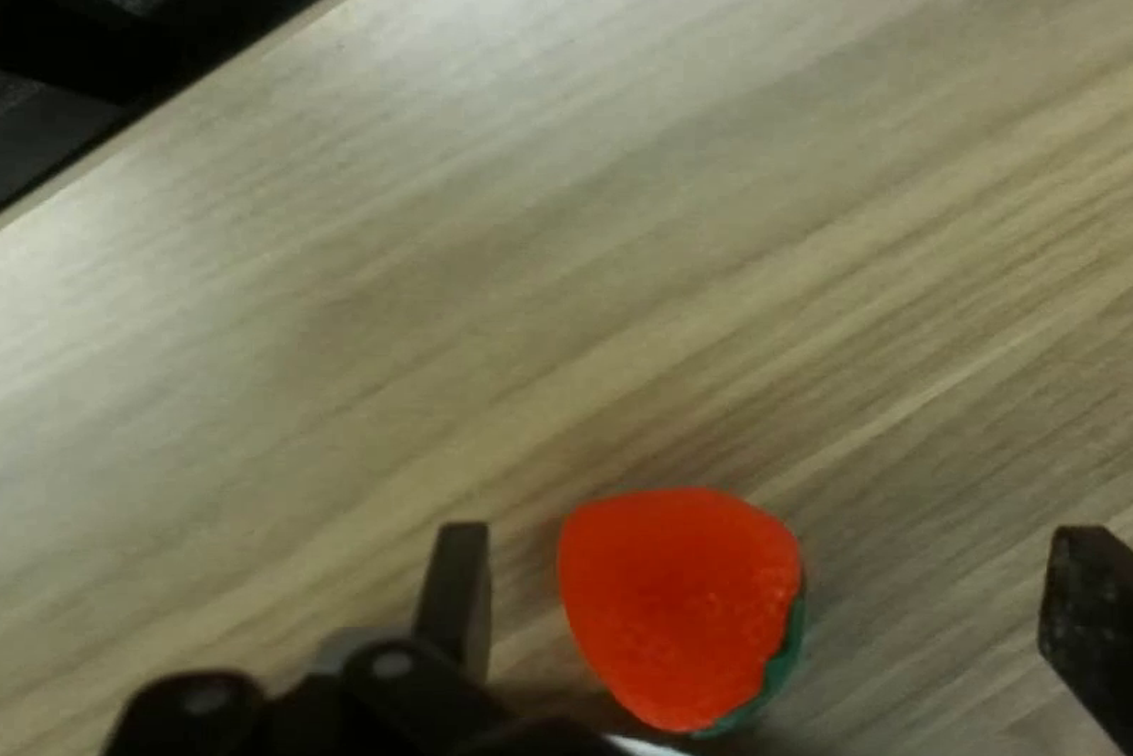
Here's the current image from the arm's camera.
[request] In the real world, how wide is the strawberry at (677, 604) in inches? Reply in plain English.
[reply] The strawberry at (677, 604) is approximately 1.7 in in width.
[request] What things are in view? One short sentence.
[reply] A toy strawberry and dark gripper fingers are in view over a wood-grain surface.
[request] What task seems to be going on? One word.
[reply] Grasping
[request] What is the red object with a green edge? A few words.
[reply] A toy strawberry
